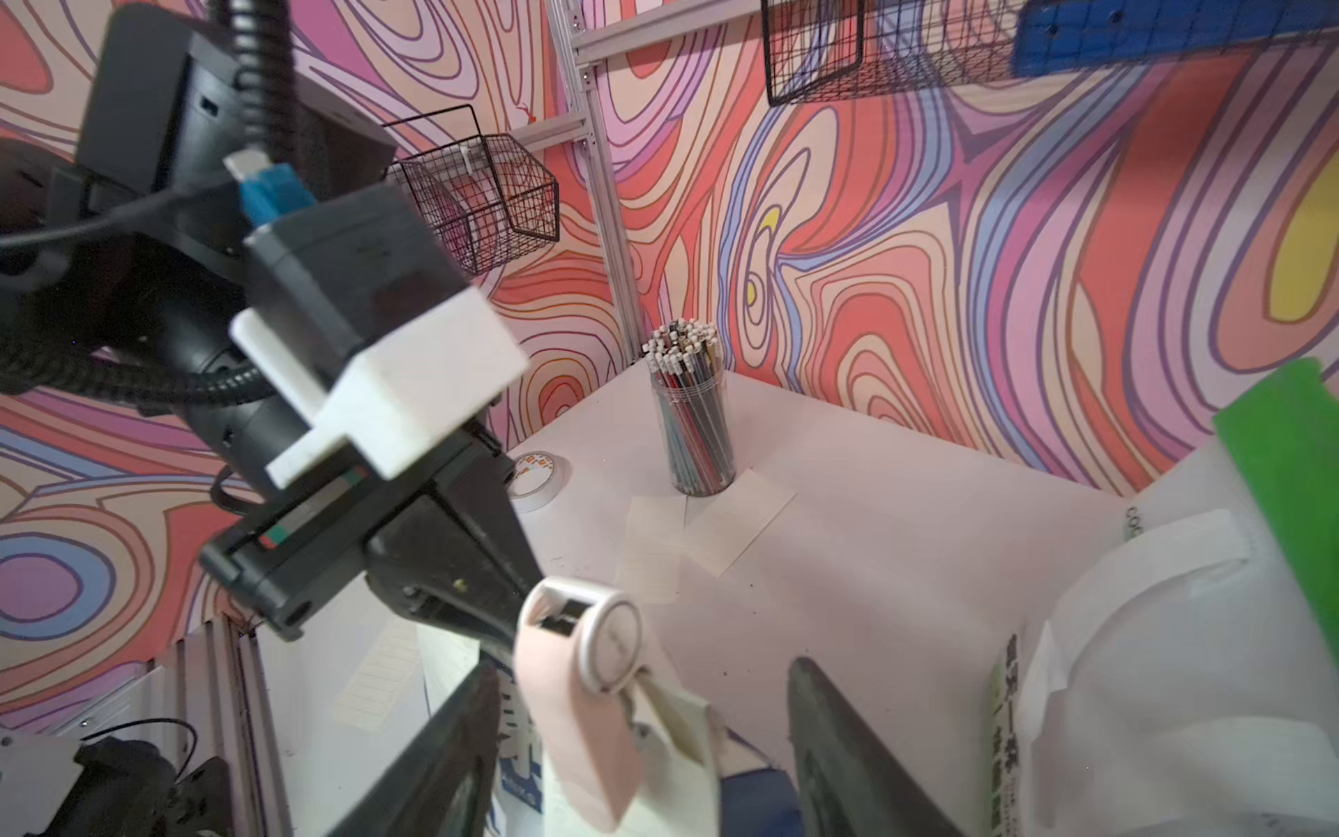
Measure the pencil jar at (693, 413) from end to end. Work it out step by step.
Actual size ≈ 20.2 cm
Edges: (676, 320), (708, 495)
Apparent size = √((708 - 676)² + (495 - 320)²) = 178 px
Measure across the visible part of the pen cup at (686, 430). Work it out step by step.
Actual size ≈ 7.3 cm
Edges: (663, 434), (726, 426)
Apparent size = √((726 - 663)² + (434 - 426)²) = 64 px
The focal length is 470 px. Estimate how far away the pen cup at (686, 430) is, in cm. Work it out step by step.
Depth = focal length · actual size / apparent size = 470 · 7.3 / 64 = 53.6 cm
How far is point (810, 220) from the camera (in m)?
0.59
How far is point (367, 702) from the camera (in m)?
0.46
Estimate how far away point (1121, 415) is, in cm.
45.3
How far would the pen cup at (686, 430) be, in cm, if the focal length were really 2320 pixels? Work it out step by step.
Depth = focal length · actual size / apparent size = 2320 · 7.3 / 64 = 264.6 cm
